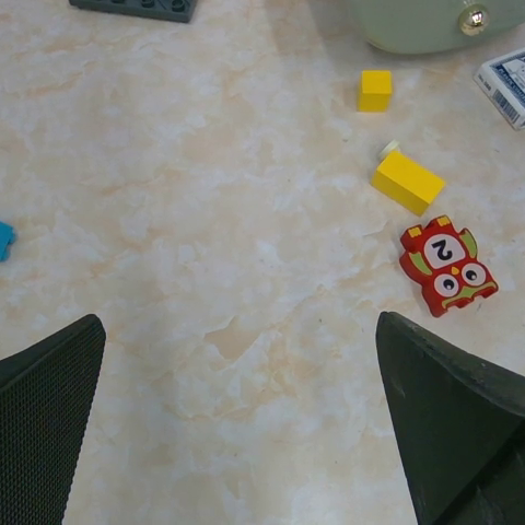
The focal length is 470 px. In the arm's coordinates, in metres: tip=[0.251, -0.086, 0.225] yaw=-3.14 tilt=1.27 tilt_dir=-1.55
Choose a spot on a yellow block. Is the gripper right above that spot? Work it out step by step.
Yellow block: pixel (375, 90)
Where the gripper would land: (253, 402)
Error right in the picture ≈ 0.108 m
Error up in the picture ≈ 0.255 m
Picture right, in the arm's axes = (cos(yaw), sin(yaw)) = (cos(-3.14), sin(-3.14)) = (-1.000, -0.002)
Picture up, in the arm's axes = (-sin(yaw), cos(yaw)) = (0.002, -1.000)
Move = error right * picture right + error up * picture up = 0.108 * (-1.000, -0.002) + 0.255 * (0.002, -1.000) = (-0.107, -0.255) m
Target = tip + move = (0.251, -0.086) + (-0.107, -0.255) = (0.144, -0.341) m
Distance to move = sqrt((-0.107)^2 + (-0.255)^2) = 0.277 m
Lined up (within 0.02 m)? 0.277 >= 0.02, so no
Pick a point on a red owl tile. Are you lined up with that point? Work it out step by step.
Red owl tile: pixel (439, 263)
Where the gripper would land: (253, 402)
Error right in the picture ≈ 0.141 m
Error up in the picture ≈ 0.099 m
Picture right, in the arm's axes = (cos(yaw), sin(yaw)) = (cos(-3.14), sin(-3.14)) = (-1.000, -0.002)
Picture up, in the arm's axes = (-sin(yaw), cos(yaw)) = (0.002, -1.000)
Move = error right * picture right + error up * picture up = 0.141 * (-1.000, -0.002) + 0.099 * (0.002, -1.000) = (-0.141, -0.099) m
Target = tip + move = (0.251, -0.086) + (-0.141, -0.099) = (0.110, -0.185) m
Distance to move = sqrt((-0.141)^2 + (-0.099)^2) = 0.172 m
Lined up (within 0.02 m)? 0.172 >= 0.02, so no
